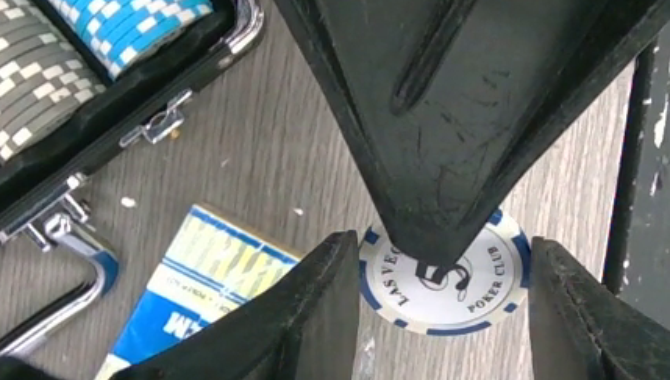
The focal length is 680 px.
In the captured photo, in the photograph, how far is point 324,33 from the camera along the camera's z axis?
0.105m

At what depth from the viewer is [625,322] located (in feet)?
0.292

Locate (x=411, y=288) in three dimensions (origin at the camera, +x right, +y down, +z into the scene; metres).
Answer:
(0.018, 0.022, 0.154)

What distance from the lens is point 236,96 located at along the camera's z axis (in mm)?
266

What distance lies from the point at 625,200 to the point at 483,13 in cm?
20.6

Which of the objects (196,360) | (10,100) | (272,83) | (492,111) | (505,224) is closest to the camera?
(196,360)

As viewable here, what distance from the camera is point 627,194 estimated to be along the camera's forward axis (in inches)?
10.70

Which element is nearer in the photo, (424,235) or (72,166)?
(424,235)

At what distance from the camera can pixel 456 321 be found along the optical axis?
6.27 inches

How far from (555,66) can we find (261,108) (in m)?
0.179

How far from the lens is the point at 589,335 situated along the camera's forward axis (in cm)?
8.5

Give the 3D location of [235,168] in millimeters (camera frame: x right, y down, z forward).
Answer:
(-37, -9, 268)

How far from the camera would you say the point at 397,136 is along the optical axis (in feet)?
0.371

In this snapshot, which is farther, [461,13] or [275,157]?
[275,157]

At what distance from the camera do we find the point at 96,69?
0.788 feet

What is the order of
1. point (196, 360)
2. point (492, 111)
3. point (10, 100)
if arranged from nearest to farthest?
point (196, 360)
point (492, 111)
point (10, 100)

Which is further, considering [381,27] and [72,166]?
[72,166]

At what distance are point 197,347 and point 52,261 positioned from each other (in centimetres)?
19.9

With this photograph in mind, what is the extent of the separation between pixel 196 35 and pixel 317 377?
0.152 m

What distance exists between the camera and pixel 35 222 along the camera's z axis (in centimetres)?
23.4

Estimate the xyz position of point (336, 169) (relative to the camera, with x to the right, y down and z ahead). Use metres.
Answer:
(0.002, -0.008, 0.268)

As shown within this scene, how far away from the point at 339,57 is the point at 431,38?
1.6 centimetres

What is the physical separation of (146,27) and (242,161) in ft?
0.222
